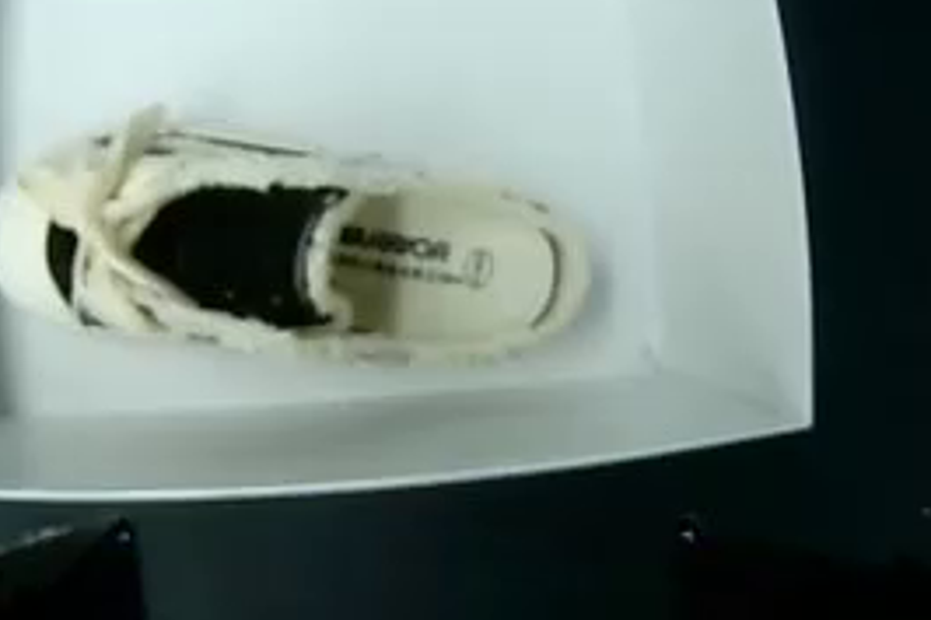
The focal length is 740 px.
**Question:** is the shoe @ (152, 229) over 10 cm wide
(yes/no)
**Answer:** No.

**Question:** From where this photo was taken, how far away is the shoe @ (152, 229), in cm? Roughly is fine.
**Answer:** 28 cm.

